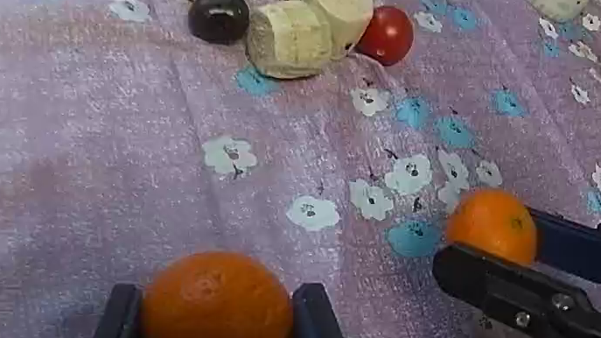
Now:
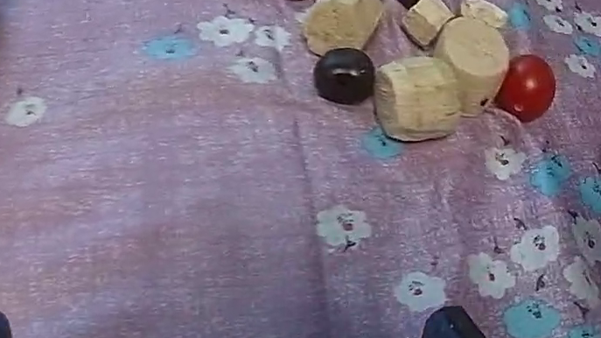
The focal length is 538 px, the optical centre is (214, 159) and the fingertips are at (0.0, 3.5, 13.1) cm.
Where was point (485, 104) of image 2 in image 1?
[348, 49]
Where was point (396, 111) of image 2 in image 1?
[273, 48]
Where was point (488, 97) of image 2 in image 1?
[351, 42]
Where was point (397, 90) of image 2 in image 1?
[275, 29]
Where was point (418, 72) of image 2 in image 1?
[294, 13]
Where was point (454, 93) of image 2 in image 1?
[327, 34]
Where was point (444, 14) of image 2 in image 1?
out of view
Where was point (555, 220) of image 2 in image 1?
[425, 149]
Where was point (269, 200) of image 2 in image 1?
[155, 133]
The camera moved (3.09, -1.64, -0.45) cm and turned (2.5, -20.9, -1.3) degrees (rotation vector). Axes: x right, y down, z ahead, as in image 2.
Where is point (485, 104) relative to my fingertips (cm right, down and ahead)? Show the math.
Same point in image 1: (348, 49)
Lens distortion: too large to triangulate
Depth ≈ 21.8 cm
Right of the camera ≈ 12.1 cm
Down from the camera ≈ -2.4 cm
Offset = (right, down, depth) - fingertips = (12.1, -2.4, 21.8) - (0.0, 3.5, 13.1) = (12.1, -5.9, 8.7) cm
Would the fingertips close on that exact spot? no
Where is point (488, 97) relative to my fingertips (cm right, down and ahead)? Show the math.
Same point in image 1: (351, 42)
Lens distortion: too large to triangulate
Depth ≈ 21.4 cm
Right of the camera ≈ 12.1 cm
Down from the camera ≈ -2.7 cm
Offset = (right, down, depth) - fingertips = (12.1, -2.7, 21.4) - (0.0, 3.5, 13.1) = (12.1, -6.2, 8.3) cm
Would the fingertips close on that exact spot? no
